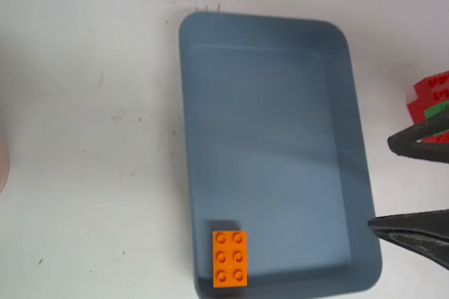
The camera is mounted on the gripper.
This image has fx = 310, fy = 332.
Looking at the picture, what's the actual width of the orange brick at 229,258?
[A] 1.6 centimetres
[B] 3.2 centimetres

[B]

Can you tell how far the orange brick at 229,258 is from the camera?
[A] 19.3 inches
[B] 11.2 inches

[B]

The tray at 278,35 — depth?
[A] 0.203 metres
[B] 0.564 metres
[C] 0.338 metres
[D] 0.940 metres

[C]

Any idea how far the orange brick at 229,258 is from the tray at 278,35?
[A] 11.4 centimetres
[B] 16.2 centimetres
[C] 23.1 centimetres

[C]

